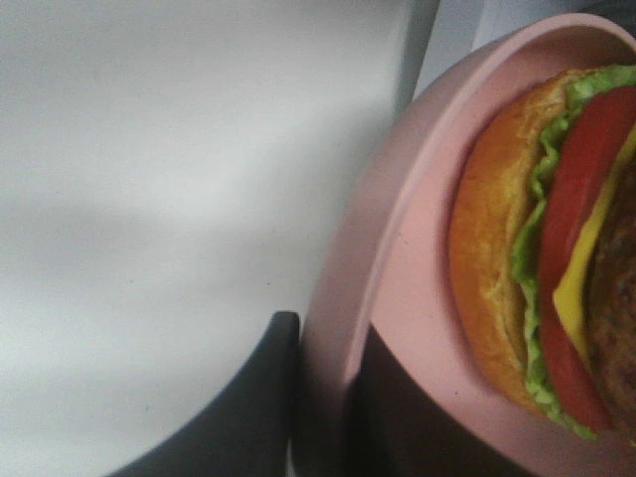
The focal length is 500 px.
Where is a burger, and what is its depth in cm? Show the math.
Pixel: (542, 233)
Endpoints: (542, 83), (542, 414)
Size in pixels = 414 - 83 = 331 px
True size ≈ 8.9 cm
Distance = focal length · true size / size in pixels = 500 · 8.9 / 331 = 13.4 cm
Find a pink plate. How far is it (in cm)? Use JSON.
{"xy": [388, 233], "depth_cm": 9.1}
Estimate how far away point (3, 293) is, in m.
0.167
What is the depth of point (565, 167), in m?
0.124
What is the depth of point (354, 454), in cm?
8.7
